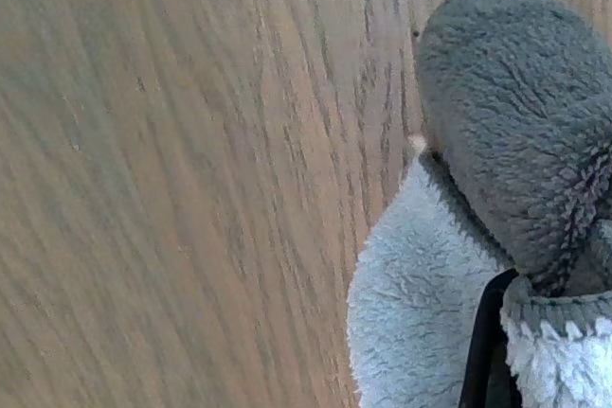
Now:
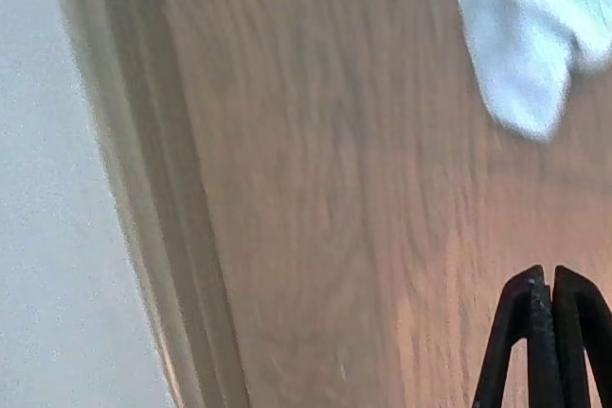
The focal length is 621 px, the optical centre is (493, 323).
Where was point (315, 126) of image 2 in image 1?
[145, 406]
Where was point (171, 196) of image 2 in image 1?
out of view
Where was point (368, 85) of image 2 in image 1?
[213, 348]
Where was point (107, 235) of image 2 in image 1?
out of view
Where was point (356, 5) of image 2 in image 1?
[168, 240]
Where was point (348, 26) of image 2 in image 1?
[162, 272]
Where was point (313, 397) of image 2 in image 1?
out of view
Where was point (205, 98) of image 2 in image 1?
out of view
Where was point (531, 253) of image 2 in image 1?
out of view
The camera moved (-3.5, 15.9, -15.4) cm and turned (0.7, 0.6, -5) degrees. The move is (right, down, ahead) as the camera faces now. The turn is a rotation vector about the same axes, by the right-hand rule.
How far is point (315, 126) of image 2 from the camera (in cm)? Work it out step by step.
In image 1: (145, 406)
Lens distortion: small
Corrected for the turn = (145, 406) rotated by (-0.7, -0.6, 5) degrees = (130, 383)
Parallax in y = 383 − 126 = 257 px
Pixels from centre = 383 − 323 = 60 px
Depth = (focal length × move down − pixels from centre × move ahead) / parallax = (621 × 15.9 − 60 × (-15.4)) / 257 = (9873.9 − (-924)) / 257 = 10797.9 / 257 = 42.0 cm
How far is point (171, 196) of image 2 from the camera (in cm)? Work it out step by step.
In image 1: out of view, so can't triangulate
Depth ≈ 40.8 cm
